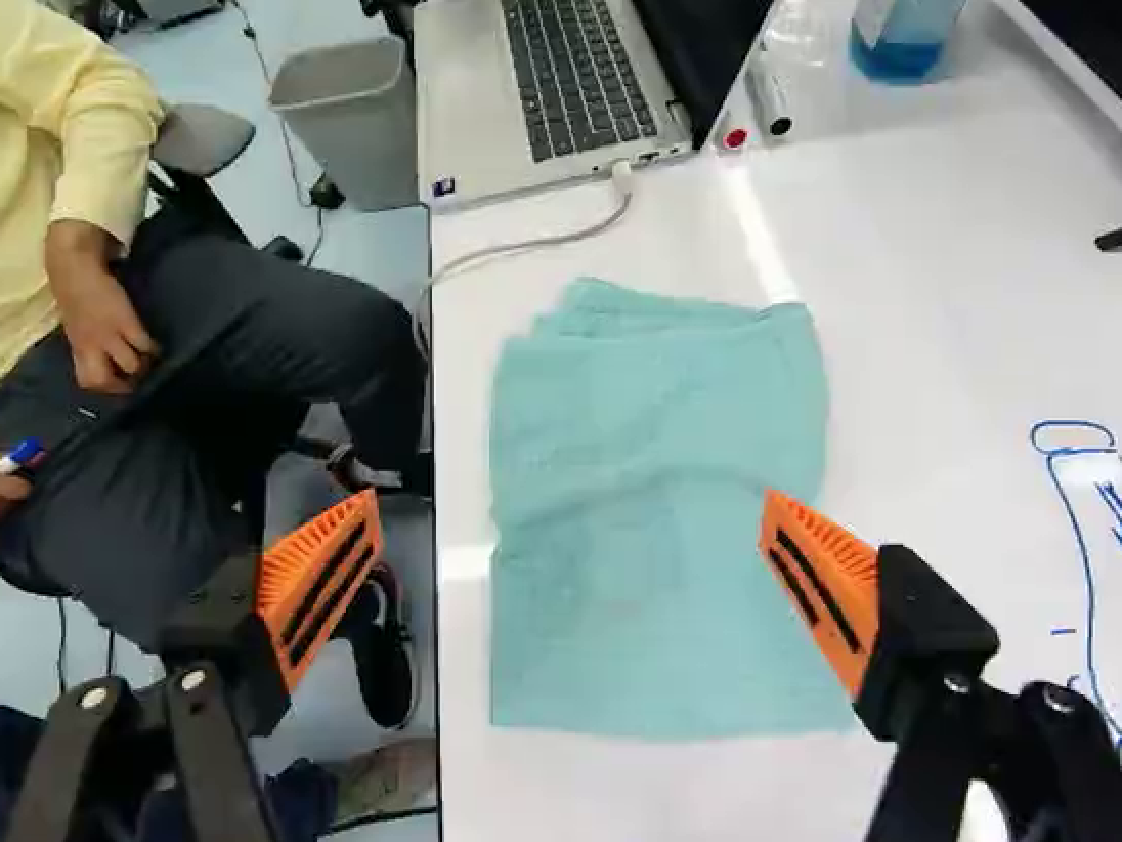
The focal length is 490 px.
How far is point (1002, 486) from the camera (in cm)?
25.3
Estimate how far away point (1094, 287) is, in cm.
29.6
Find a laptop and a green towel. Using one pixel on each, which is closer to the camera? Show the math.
Laptop: pixel (564, 76), depth ≈ 44.5 cm
Green towel: pixel (650, 414), depth ≈ 27.5 cm
Comparison: 27.5 < 44.5
Closer: green towel
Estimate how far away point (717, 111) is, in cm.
36.3
